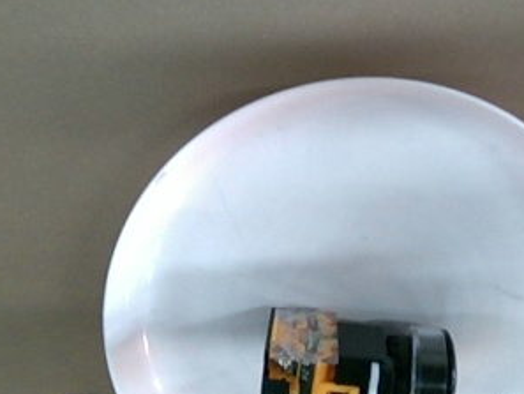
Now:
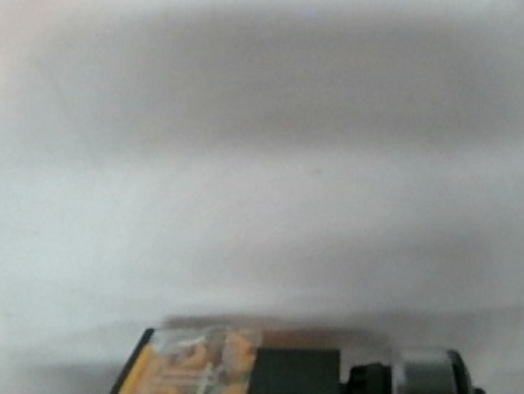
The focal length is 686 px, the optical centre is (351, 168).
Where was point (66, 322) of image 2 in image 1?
[213, 320]
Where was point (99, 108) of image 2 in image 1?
[243, 200]
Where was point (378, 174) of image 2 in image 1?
[399, 238]
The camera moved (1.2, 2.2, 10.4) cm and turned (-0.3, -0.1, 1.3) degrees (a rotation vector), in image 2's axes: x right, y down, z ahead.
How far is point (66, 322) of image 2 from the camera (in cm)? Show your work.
In image 1: (213, 320)
Lens distortion: small
With the camera's turn undone = (213, 320) rotated by (0.3, 0.1, -1.3) degrees = (218, 319)
Shift in x = 218 − 66 = 152 px
Pixels from centre = 218 − 351 = -133 px
Depth = (focal length × move right − pixels from centre × move ahead) / shift = (686 × 1.2 − (-133) × 10.4) / 152 = (823.2 − (-1383.2)) / 152 = 2206.4 / 152 = 14.5 cm
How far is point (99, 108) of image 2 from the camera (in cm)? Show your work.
In image 1: (243, 200)
Lens distortion: small
With the camera's turn undone = (243, 200) rotated by (0.3, 0.1, -1.3) degrees = (245, 199)
Shift in x = 245 − 99 = 146 px
Pixels from centre = 245 − 351 = -106 px
Depth = (focal length × move right − pixels from centre × move ahead) / shift = (686 × 1.2 − (-106) × 10.4) / 146 = (823.2 − (-1102.4)) / 146 = 1925.6 / 146 = 13.2 cm
